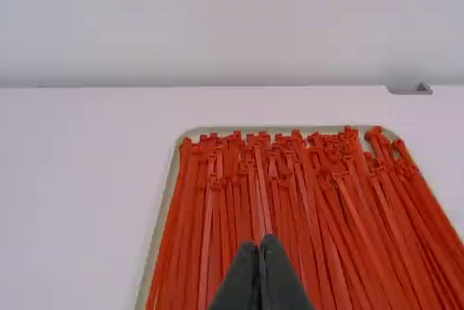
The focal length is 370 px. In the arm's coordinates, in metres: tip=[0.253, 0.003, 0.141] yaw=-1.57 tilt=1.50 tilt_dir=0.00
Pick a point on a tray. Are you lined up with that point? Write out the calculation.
Tray: pixel (175, 162)
Going straight down, the gripper lands: below the image
Gap right in the image ≈ -0.090 m
Gap up in the image ≈ 0.261 m
Image right, in the arm's axes = (cos(yaw), sin(yaw)) = (cos(-1.57), sin(-1.57)) = (0.001, -1.000)
Image up, in the arm's axes = (-sin(yaw), cos(yaw)) = (1.000, 0.001)
Move = gap right · image right + gap up · image up = -0.090 · (0.001, -1.000) + 0.261 · (1.000, 0.001) = (0.261, 0.090) m
New position = tip + move = (0.253, 0.003) + (0.261, 0.090) = (0.514, 0.093) m
Distance to move = √(0.261² + 0.090²) = 0.276 m
Lined up (within 0.02 m)? 0.276 ≥ 0.02, so no
